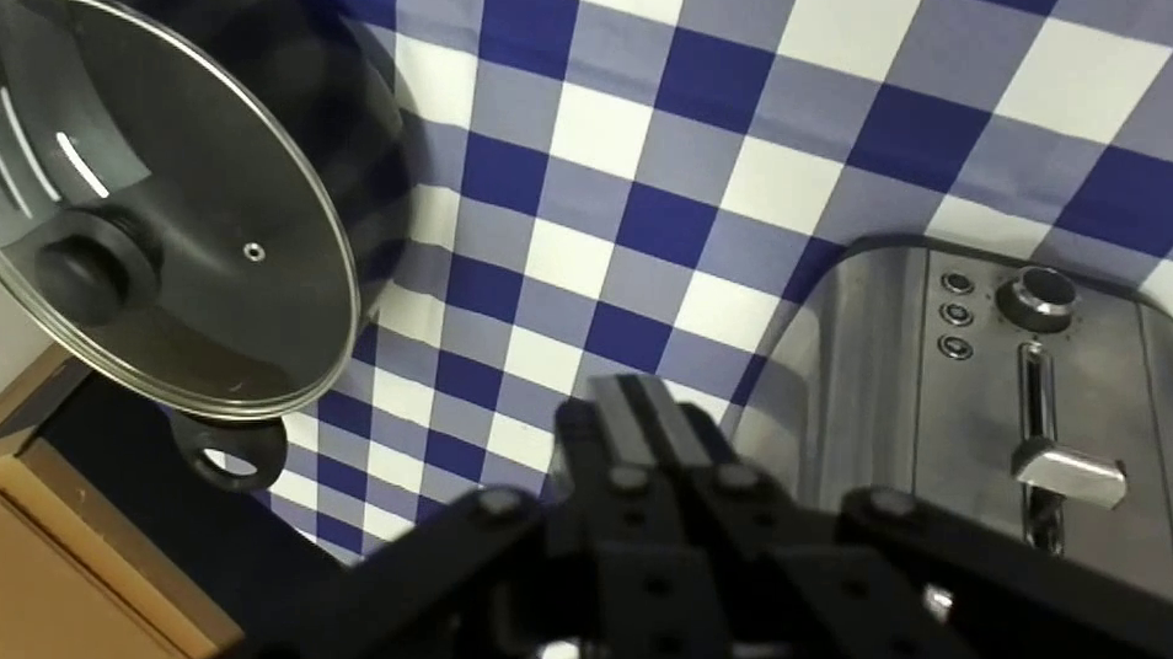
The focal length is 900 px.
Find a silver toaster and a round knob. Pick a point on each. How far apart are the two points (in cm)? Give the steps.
Silver toaster: at (975, 434), depth ≈ 32.6 cm
Round knob: at (1039, 298), depth ≈ 35.3 cm
Gap across the image ≈ 6.5 cm
Depth gap = 35.3 - 32.6 = 2.7 cm
Distance = sqrt(gap across the image^2 + depth gap^2) = sqrt(6.5^2 + 2.7^2) = 7.0 cm
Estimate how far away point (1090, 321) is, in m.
0.363
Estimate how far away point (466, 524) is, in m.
0.114
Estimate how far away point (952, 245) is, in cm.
39.6
